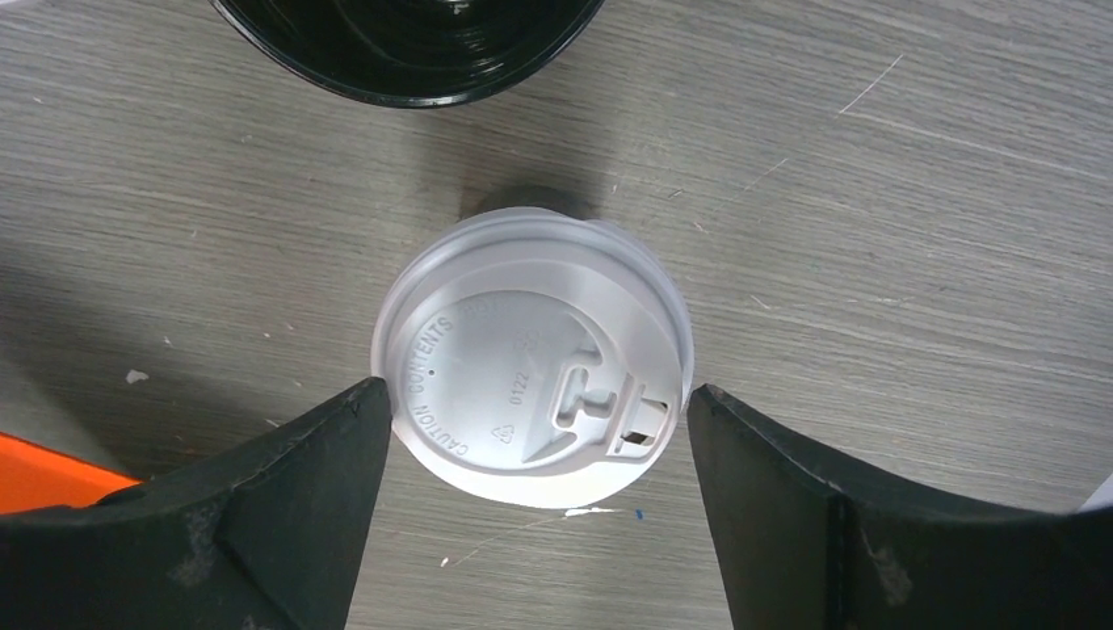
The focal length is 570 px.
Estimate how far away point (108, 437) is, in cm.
27.7
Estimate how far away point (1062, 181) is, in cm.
23.7
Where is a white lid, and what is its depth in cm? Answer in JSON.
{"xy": [530, 347], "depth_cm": 14.2}
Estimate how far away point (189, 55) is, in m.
0.20
